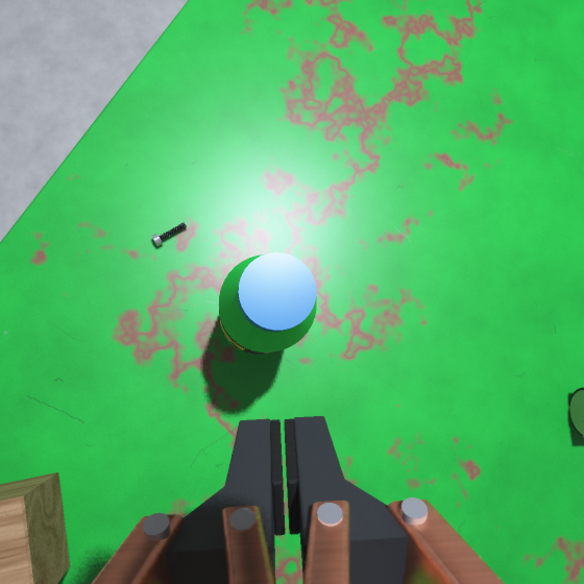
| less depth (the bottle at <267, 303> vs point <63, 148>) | bottle at <267, 303> |
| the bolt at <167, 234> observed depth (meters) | 0.31 |
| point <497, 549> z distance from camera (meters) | 0.31 |
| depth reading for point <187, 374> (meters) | 0.30 |
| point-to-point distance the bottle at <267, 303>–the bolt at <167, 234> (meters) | 0.15 |
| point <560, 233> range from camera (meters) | 0.35 |
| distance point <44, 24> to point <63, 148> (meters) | 0.34 |
